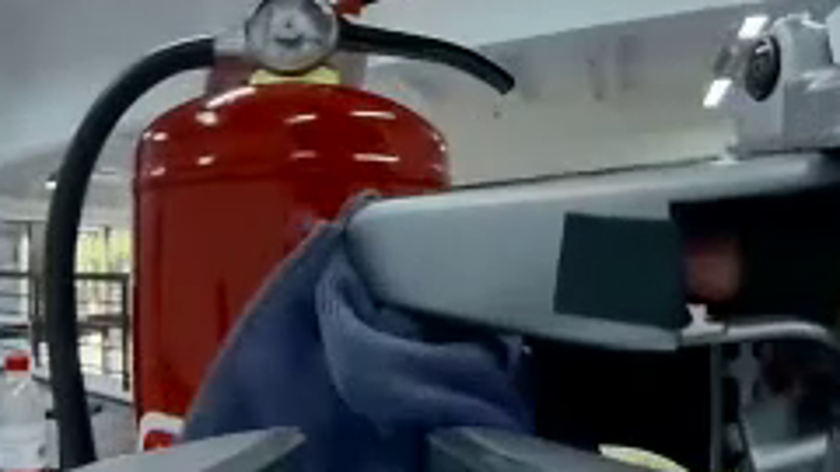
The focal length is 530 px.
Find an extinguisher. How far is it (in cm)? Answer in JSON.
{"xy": [285, 141], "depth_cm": 16.1}
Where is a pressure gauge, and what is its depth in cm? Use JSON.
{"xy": [292, 29], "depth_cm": 19.7}
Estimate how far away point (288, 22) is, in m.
0.20
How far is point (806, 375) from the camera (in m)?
0.10
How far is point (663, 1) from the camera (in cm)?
237.2
